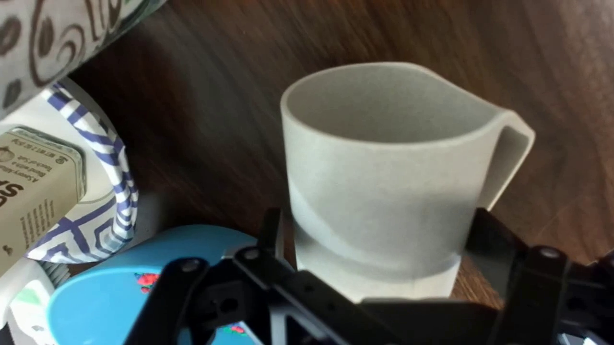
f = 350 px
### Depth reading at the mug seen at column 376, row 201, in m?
0.115

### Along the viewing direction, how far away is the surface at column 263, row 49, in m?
0.166

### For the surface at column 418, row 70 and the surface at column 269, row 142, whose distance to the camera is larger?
surface at column 269, row 142

